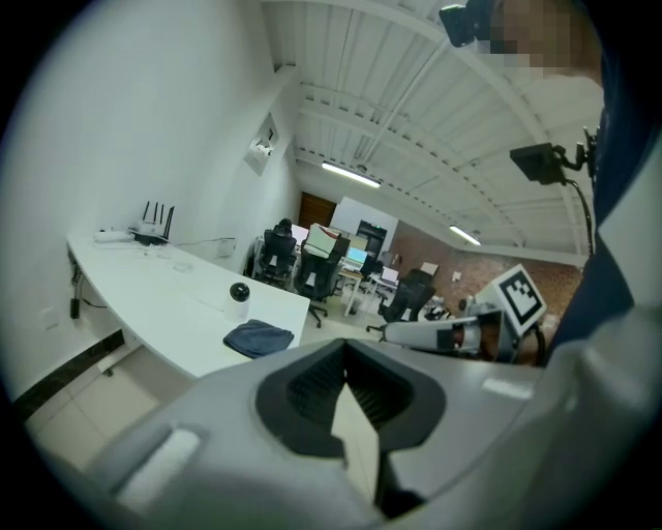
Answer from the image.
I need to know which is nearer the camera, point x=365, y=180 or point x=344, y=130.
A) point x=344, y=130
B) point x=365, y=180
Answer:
A) point x=344, y=130
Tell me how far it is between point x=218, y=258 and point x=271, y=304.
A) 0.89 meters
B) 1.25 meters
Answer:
B) 1.25 meters
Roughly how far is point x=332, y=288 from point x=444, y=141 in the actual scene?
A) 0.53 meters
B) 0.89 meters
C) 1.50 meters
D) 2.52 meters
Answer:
D) 2.52 meters
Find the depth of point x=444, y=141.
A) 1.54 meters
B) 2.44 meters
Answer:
A) 1.54 meters
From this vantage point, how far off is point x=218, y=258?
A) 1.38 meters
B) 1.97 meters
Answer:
A) 1.38 meters
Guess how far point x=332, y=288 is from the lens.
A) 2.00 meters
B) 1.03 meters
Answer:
A) 2.00 meters
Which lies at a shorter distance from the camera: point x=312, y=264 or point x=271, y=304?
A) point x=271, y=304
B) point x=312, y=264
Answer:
A) point x=271, y=304
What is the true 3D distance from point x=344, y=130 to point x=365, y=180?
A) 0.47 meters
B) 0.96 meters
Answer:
B) 0.96 meters
